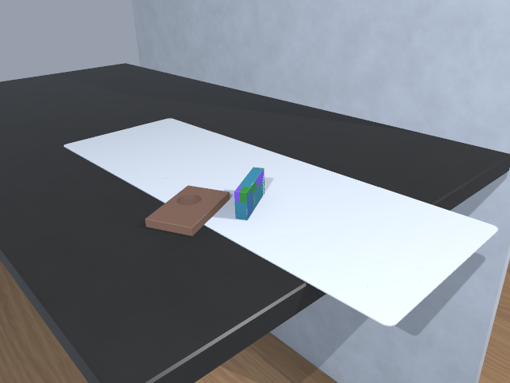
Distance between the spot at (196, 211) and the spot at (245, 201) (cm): 6 centimeters
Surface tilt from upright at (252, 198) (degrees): 0 deg
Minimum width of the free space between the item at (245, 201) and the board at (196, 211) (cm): 2 centimeters
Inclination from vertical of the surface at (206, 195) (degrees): 90 deg
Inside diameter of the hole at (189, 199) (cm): 3 centimeters
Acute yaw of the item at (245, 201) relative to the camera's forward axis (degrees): 17 deg
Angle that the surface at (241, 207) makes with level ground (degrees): 90 deg
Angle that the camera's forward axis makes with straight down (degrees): 65 deg
